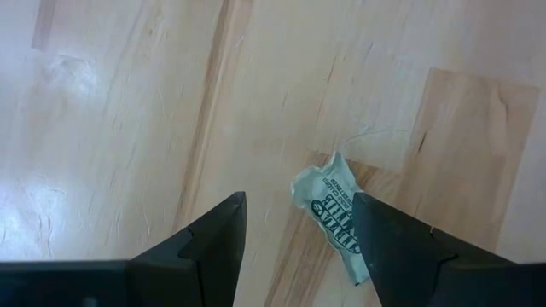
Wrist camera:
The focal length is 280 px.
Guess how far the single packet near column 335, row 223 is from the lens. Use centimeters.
About 12.5 cm from the camera.

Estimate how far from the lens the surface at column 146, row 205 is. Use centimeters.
Looks like 14.7 cm.

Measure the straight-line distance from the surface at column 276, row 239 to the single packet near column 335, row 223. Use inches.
Around 1.2 in, point to point.

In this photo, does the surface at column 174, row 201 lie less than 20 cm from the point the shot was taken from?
yep

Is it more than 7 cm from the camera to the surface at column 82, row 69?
yep

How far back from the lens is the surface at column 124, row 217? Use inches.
Looks like 5.9 in.

